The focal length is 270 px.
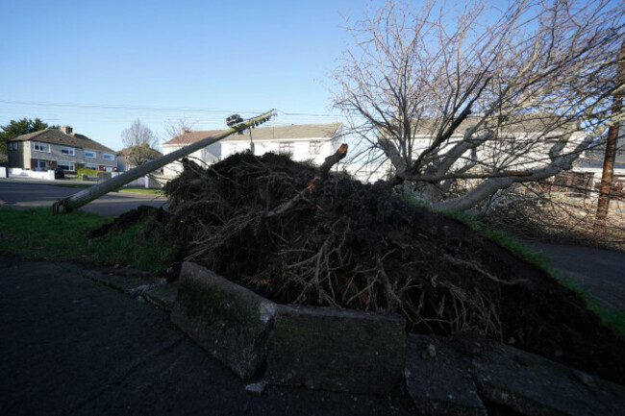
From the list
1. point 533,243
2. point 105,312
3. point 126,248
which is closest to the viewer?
point 105,312

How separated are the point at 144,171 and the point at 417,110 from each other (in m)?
6.19

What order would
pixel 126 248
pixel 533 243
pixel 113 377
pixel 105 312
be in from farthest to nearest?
1. pixel 533 243
2. pixel 126 248
3. pixel 105 312
4. pixel 113 377

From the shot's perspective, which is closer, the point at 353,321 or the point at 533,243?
the point at 353,321

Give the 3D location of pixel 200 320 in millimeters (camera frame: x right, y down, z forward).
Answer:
(-799, 802, 1897)

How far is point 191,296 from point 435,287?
182cm

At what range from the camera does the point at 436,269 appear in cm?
201

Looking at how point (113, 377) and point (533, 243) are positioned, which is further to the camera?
point (533, 243)

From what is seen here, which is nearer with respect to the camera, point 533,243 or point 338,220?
point 338,220

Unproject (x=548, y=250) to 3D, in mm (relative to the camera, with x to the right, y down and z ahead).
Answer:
(4860, 871, 5477)

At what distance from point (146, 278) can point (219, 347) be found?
1717 millimetres

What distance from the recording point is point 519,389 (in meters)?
1.40

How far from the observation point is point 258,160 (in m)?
3.20

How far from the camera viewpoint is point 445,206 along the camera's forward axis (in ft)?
17.2

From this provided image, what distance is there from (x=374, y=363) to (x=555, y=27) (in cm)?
643

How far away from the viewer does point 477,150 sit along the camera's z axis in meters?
6.44

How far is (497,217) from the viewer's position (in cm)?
650

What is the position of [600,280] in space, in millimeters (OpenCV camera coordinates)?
(3960, 992, 3658)

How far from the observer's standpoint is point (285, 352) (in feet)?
5.24

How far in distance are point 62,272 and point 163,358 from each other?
225cm

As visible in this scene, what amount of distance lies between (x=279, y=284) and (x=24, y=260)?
3.55 m

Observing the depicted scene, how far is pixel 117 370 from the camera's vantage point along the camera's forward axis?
1557 mm

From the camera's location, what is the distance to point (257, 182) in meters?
2.81
